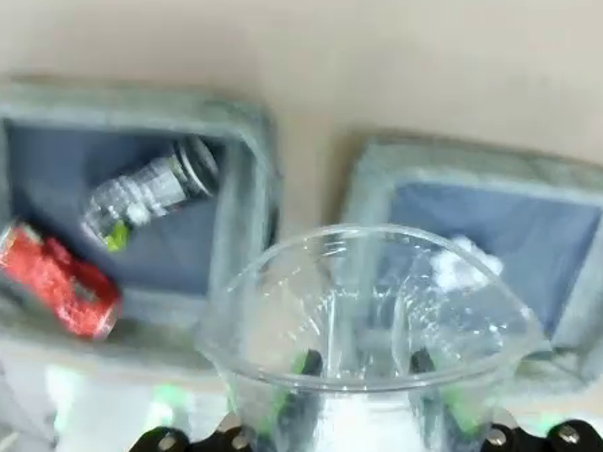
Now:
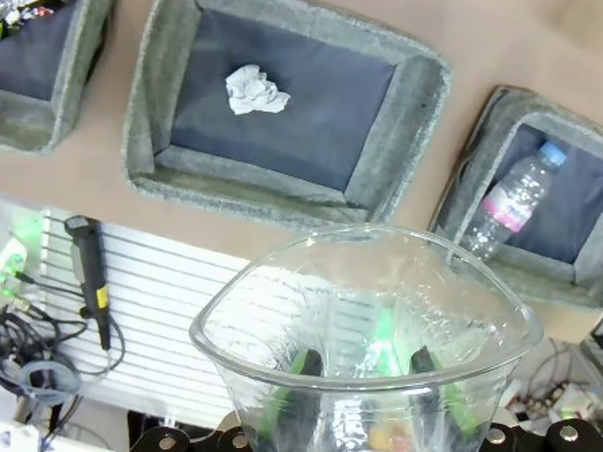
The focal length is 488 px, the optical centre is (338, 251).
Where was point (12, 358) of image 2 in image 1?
out of view
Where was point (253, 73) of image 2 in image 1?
[465, 247]
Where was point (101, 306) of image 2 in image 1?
out of view
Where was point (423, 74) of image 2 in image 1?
out of view
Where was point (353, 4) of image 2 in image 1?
[557, 145]
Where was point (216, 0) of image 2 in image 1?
[408, 166]
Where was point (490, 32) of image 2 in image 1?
out of view
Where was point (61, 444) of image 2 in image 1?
out of view
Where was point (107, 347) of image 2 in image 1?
out of view
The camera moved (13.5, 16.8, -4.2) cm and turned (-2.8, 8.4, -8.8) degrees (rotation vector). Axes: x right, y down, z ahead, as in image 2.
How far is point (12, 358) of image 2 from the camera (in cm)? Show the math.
Match in image 1: out of view, so can't triangulate
Estimated depth ≈ 80.1 cm
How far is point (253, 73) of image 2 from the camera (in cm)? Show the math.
Match in image 1: (465, 247)
Lens distortion: too large to triangulate
Estimated depth ≈ 46.4 cm
